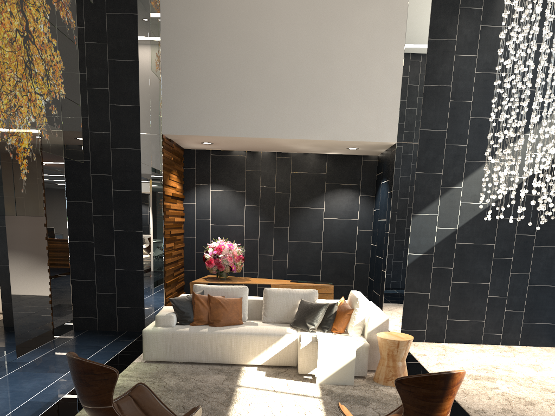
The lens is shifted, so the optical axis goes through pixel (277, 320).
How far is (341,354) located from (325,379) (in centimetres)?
32

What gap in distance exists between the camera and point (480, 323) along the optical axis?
6.88m

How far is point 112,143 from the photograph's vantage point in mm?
6437

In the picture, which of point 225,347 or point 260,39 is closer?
point 225,347

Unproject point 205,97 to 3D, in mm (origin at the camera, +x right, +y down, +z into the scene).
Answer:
(-967, -2998, 6295)

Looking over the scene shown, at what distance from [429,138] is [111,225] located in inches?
180

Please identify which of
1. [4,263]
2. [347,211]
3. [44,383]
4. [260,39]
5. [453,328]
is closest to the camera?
[44,383]

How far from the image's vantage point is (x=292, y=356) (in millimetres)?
5430

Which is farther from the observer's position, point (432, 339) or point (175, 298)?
point (432, 339)

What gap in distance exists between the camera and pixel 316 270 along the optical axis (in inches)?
317

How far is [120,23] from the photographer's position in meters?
6.12

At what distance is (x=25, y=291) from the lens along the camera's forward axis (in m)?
9.72

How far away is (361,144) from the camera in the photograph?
21.9 ft

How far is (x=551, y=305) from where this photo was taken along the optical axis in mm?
6808

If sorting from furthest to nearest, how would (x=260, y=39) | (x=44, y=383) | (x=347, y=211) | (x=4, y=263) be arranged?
(x=347, y=211), (x=260, y=39), (x=4, y=263), (x=44, y=383)

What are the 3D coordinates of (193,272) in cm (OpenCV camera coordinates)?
(-146, -83, 809)

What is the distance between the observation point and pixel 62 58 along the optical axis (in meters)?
4.43

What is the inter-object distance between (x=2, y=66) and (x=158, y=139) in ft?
9.80

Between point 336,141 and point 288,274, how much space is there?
2.43 meters

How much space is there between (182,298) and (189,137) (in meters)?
2.51

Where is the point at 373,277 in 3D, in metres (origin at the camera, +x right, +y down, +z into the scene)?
(1.57, -0.70, 7.61)

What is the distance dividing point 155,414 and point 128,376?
1.91m

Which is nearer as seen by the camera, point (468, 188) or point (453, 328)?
point (468, 188)
